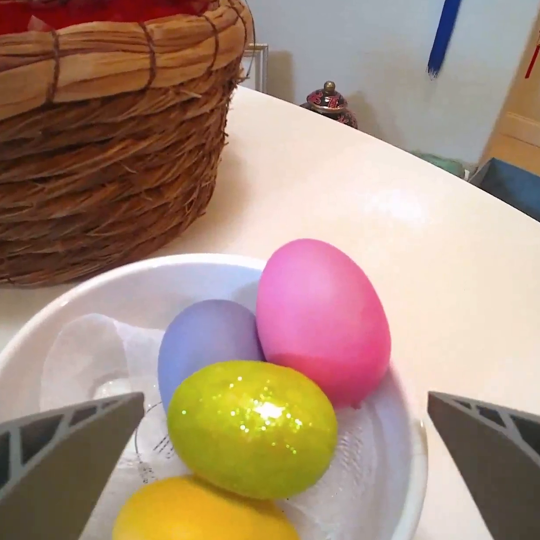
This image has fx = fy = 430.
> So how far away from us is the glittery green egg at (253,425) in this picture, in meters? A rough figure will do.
0.10 m
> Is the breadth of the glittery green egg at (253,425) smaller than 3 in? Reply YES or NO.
YES
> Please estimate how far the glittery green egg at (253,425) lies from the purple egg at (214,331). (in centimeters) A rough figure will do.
5 cm
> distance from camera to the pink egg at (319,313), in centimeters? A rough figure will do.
12 cm
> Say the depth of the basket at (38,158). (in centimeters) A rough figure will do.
17 cm
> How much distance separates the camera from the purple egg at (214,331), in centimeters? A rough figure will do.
14 cm
